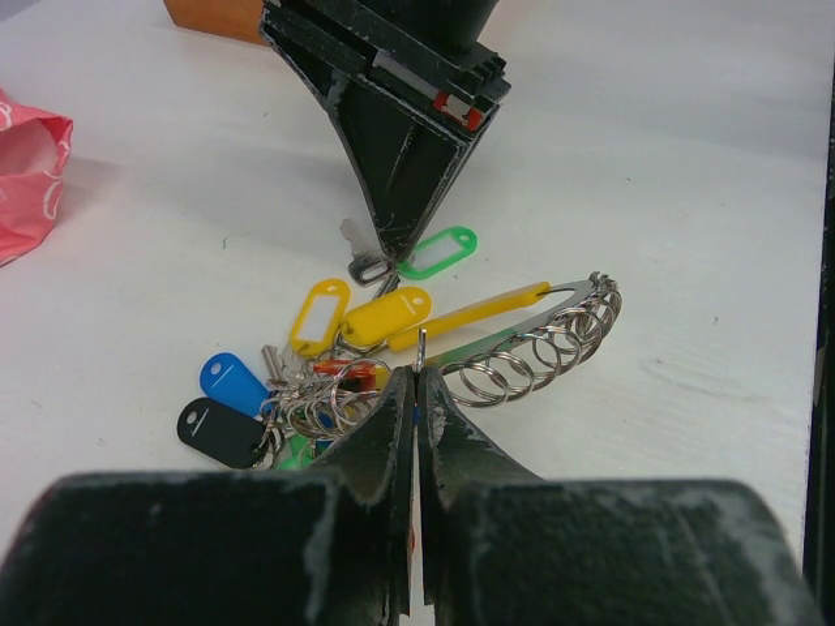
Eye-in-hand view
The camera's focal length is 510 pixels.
Operator: Quick one: is the blue tag seen at (227, 381) under 0.8 cm wide?
[A] No
[B] Yes
Robot: A
Operator: Quick one: is the black tag seen at (227, 436) under 0.9 cm wide?
[A] Yes
[B] No
Robot: B
Operator: So how long's the yellow tag seen at (372, 322)?
[A] 4.7 cm
[B] 7.4 cm
Robot: A
Operator: What depth would a depth sensor at the camera report for the blue tag seen at (227, 381)?
[A] 15.0 cm
[B] 23.5 cm
Robot: B
Operator: Please report the distance between the lens and the yellow tag seen at (372, 322).
[A] 37.4 cm
[B] 24.9 cm
[C] 16.6 cm
Robot: B
Operator: Estimate the distance between the camera and the black tag seen at (227, 436).
[A] 36.9 cm
[B] 21.8 cm
Robot: B
